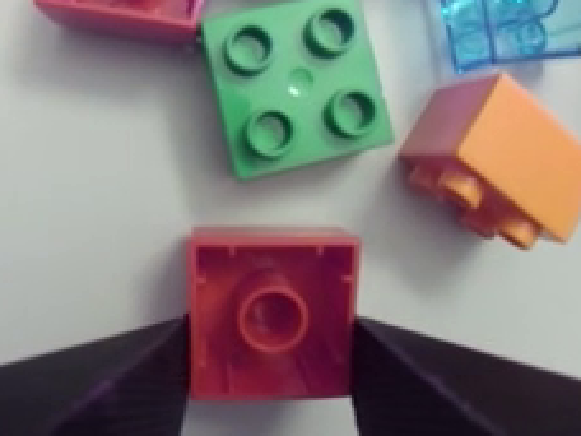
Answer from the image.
Q: Is the green brick at (289, 52) skinnier than 2 centimeters?
a. Yes b. No
A: b.
Q: Which way across the photo must the orange brick at (493, 156) be dragged so that it reaches the green brick at (289, 52)? Pick right or left.
a. left b. right
A: a.
Q: The green brick at (289, 52) doesn't move. Which direction in the frame, up or down, does the orange brick at (493, 156) have to travel to reach it?
a. up b. down
A: a.
